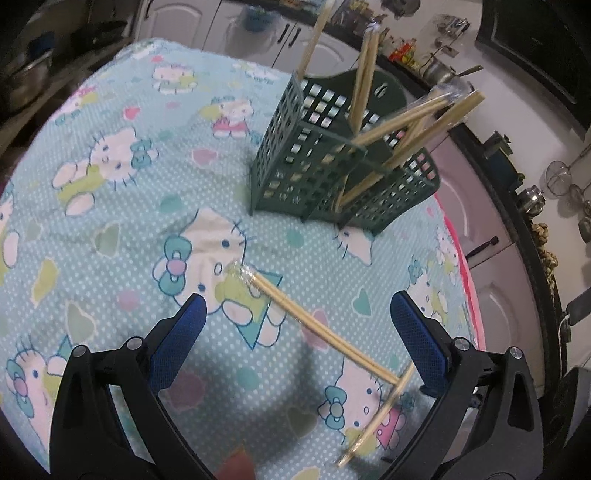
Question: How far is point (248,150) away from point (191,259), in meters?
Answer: around 0.155 m

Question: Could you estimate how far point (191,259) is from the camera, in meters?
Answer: around 0.167 m

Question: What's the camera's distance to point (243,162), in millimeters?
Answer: around 246 mm

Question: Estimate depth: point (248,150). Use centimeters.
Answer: around 26.0 cm

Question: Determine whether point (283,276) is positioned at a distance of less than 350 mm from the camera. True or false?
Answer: true

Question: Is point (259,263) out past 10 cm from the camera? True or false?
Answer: true

